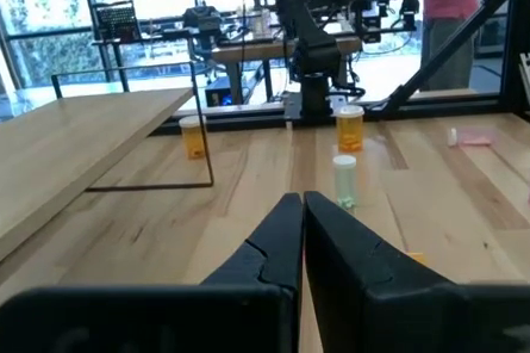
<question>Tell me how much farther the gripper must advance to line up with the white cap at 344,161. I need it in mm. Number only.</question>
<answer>346</answer>
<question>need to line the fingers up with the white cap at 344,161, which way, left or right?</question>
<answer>right</answer>
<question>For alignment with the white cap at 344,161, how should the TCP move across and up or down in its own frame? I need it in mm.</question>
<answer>right: 87, down: 131</answer>
